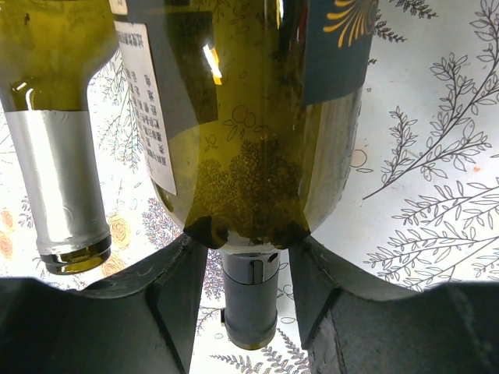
side shift to align with the black label at (340, 25)	Right: 0.02 m.
left or right the wine bottle at (56, 42)	Left.
